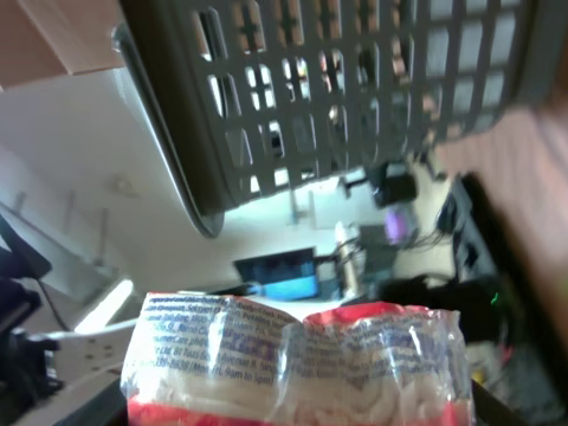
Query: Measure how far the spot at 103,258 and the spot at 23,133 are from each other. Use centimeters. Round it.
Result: 141
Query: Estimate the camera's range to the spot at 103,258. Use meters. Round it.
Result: 3.76
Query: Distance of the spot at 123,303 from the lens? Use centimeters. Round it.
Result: 383
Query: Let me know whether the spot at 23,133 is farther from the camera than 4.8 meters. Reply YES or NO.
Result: NO.
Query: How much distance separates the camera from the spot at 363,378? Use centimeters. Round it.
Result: 7
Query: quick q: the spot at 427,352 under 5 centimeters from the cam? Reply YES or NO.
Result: NO.
